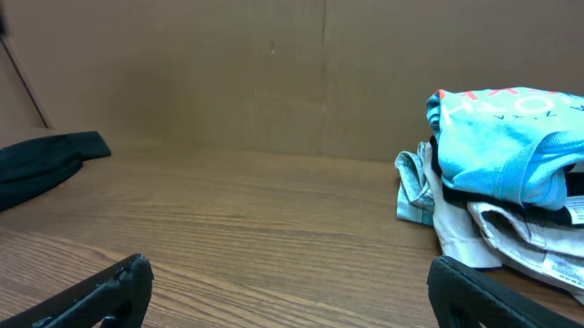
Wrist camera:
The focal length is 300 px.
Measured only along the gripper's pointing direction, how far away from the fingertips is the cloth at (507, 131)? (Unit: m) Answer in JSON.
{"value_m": 0.222}
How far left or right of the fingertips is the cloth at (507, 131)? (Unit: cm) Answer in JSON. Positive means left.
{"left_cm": -22.6}
